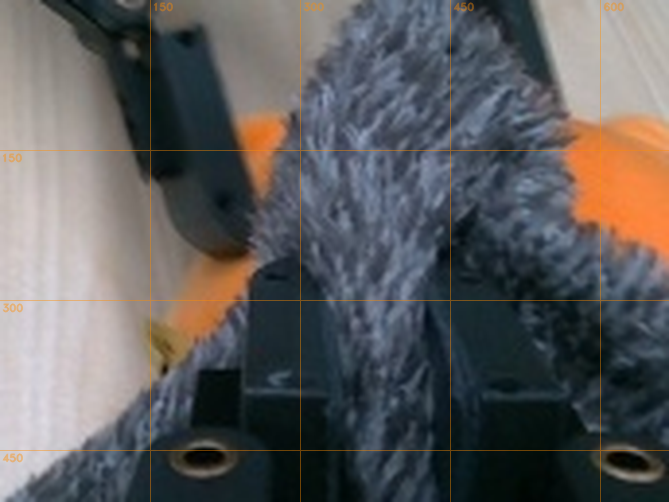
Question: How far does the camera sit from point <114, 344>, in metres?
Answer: 0.203 m.

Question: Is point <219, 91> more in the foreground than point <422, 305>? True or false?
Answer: False.

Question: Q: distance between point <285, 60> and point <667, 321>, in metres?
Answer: 0.198 m.

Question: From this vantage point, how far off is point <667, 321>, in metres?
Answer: 0.096 m.

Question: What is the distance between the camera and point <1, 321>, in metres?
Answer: 0.199 m.

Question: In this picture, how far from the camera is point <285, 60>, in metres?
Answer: 0.274 m.

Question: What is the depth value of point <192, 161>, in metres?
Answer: 0.136 m.

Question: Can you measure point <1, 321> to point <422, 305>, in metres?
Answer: 0.143 m.

